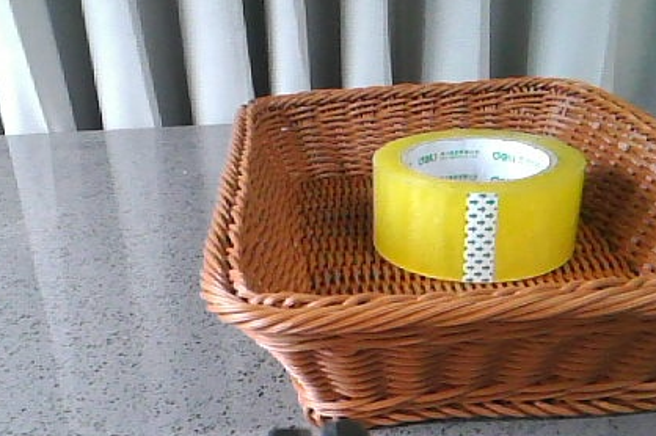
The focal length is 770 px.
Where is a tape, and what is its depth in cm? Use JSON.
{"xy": [477, 204], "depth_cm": 36.5}
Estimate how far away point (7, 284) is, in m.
0.439
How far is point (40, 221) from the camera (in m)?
0.528
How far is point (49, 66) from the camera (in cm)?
72.3
